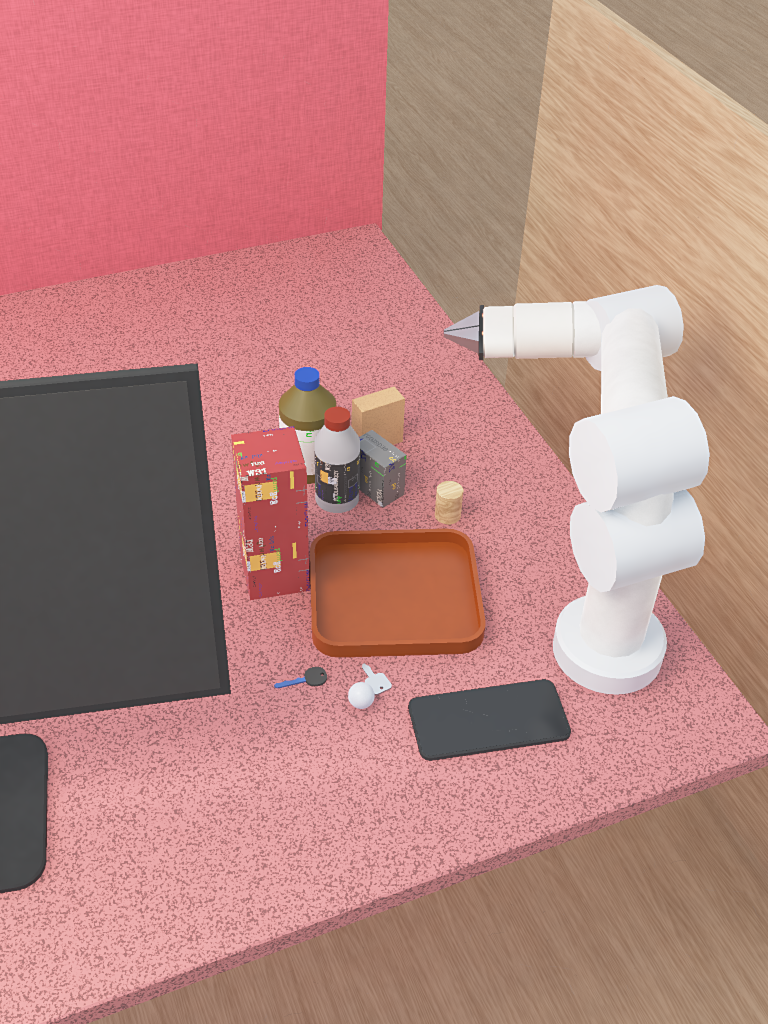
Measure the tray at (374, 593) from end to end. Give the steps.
Actual span ≈ 19.1 cm
Opposite edges: (311, 595), (480, 590)
Apparent span = √((480 − 311)² + (595 − 590)²) = 169 px
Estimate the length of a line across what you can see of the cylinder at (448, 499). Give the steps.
Actual span ≈ 5.1 cm
Opposite edges: (447, 523), (450, 481)
Apparent span = √((450 − 447)² + (523 − 481)²) = 42 px
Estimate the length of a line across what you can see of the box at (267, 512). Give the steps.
Actual span ≈ 7.4 cm
Opposite edges: (237, 515), (307, 510)
Apparent span = √((307 − 237)² + (515 − 510)²) = 70 px
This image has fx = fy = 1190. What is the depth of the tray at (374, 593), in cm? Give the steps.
Depth = focal length × actual span / apparent span = 1190 × 19.1 / 169 = 134.5 cm
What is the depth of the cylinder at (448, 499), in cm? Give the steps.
Depth = focal length × actual span / apparent span = 1190 × 5.1 / 42 = 144.5 cm
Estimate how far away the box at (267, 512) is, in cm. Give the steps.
Depth = focal length × actual span / apparent span = 1190 × 7.4 / 70 = 125.8 cm
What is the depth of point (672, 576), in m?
1.917
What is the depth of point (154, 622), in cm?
98.2
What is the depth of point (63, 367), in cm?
163.5
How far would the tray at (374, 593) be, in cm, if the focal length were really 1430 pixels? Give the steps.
Depth = focal length × actual span / apparent span = 1430 × 19.1 / 169 = 161.6 cm
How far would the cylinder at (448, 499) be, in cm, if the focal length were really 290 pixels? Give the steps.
Depth = focal length × actual span / apparent span = 290 × 5.1 / 42 = 35.2 cm
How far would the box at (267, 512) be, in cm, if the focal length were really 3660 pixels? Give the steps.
Depth = focal length × actual span / apparent span = 3660 × 7.4 / 70 = 386.9 cm
